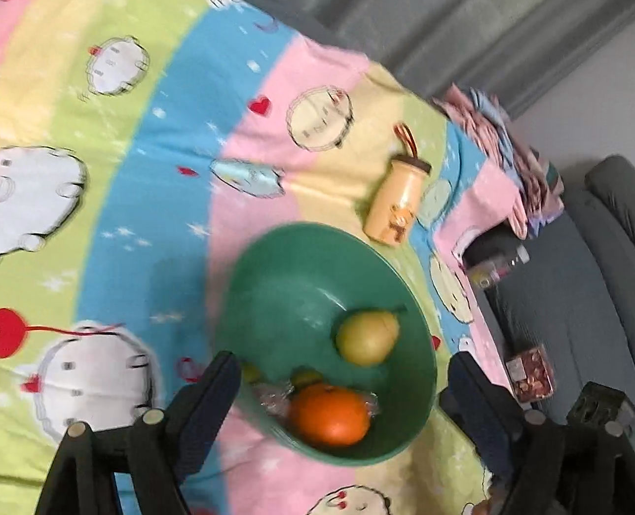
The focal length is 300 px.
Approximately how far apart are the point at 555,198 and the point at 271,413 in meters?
0.858

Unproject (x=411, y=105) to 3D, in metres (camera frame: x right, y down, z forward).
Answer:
(0.148, -0.253, 0.436)

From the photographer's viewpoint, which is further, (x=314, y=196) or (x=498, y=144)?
(x=498, y=144)

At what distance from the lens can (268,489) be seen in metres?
0.184

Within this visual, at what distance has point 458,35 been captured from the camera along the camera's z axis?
0.699 metres

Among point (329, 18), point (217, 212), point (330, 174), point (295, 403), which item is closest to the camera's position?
point (295, 403)

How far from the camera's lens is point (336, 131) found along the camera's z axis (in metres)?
0.389

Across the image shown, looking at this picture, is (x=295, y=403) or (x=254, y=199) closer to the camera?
(x=295, y=403)

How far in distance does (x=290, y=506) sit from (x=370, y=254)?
247 millimetres

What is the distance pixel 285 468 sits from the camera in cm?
20.2

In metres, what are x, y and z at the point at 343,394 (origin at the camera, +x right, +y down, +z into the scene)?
(0.019, 0.107, 0.219)

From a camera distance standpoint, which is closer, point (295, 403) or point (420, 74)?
point (295, 403)

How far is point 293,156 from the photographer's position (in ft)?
1.258

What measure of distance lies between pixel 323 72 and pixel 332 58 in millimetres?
24

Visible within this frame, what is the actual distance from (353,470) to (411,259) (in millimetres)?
366

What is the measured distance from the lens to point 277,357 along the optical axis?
0.262m

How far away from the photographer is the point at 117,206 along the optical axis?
250 millimetres

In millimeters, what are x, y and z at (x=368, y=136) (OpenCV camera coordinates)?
(71, -179, 416)

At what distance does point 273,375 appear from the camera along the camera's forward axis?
0.817 ft

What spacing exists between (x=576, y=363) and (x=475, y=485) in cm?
47.4

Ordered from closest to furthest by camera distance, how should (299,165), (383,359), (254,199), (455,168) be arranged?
(383,359) < (254,199) < (299,165) < (455,168)

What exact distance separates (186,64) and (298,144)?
0.586 feet

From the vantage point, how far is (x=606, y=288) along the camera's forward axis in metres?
0.563
